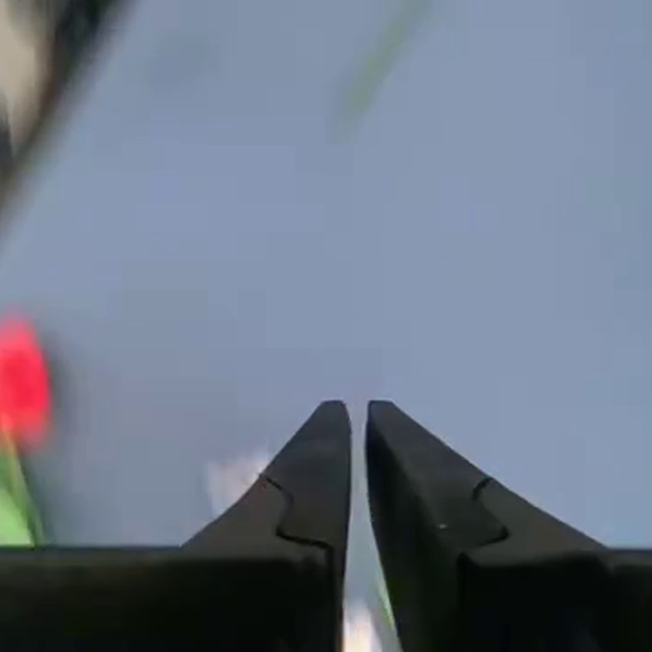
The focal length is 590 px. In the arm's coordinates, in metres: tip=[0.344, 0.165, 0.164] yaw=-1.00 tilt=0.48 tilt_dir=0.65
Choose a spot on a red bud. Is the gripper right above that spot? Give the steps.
Red bud: pixel (11, 379)
Where the gripper would land: (339, 409)
Offset right in the picture: about -0.152 m
Offset up in the picture: about 0.013 m
Picture right, in the arm's axes = (cos(yaw), sin(yaw)) = (cos(-1.00), sin(-1.00)) = (0.540, -0.841)
Picture up, in the arm's axes = (-sin(yaw), cos(yaw)) = (0.841, 0.540)
Move = offset right * picture right + offset up * picture up = -0.152 * (0.540, -0.841) + 0.013 * (0.841, 0.540) = (-0.071, 0.135) m
New position = tip + move = (0.344, 0.165) + (-0.071, 0.135) = (0.273, 0.300) m
Length of the move = sqrt((-0.071)^2 + 0.135^2) = 0.153 m
Lined up (within 0.02 m)? 0.153 >= 0.02, so no
